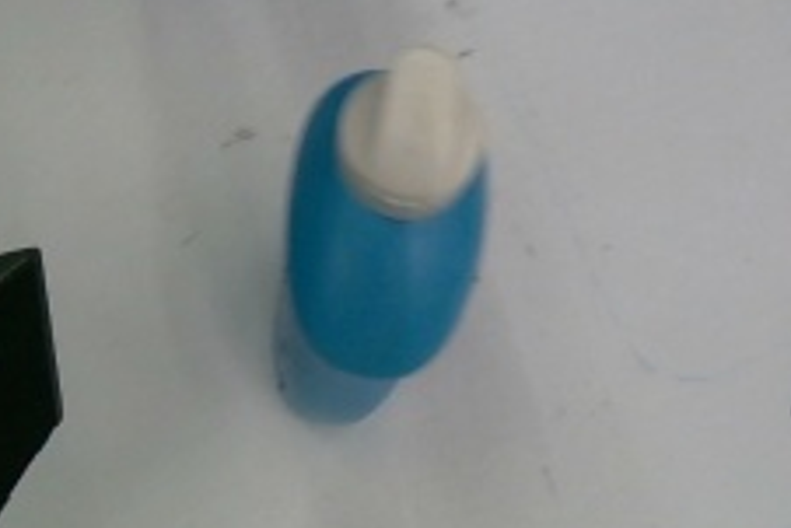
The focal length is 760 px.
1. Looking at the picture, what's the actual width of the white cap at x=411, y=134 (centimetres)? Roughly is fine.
Around 3 cm.
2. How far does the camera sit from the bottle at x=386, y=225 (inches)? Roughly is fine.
Around 7 in.
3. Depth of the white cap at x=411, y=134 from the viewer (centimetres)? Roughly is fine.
Around 16 cm.
